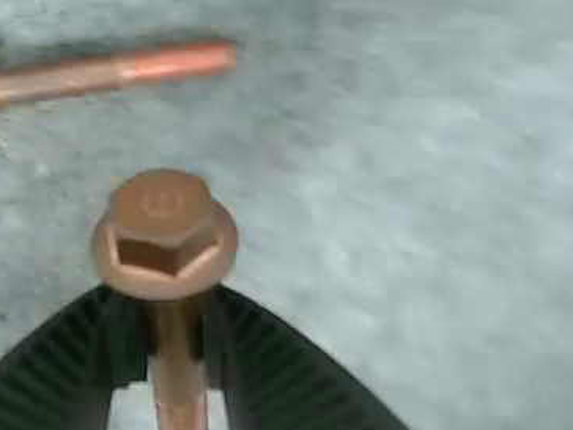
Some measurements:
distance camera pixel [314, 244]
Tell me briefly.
Roughly 8.6 inches from the viewpoint.
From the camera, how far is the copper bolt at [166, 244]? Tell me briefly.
3.8 inches.
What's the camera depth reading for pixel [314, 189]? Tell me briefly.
Roughly 8.3 inches.
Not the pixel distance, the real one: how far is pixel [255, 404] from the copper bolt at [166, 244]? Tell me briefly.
Close to 1.0 inches.
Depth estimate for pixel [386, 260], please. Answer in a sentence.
It's about 8.8 inches away.
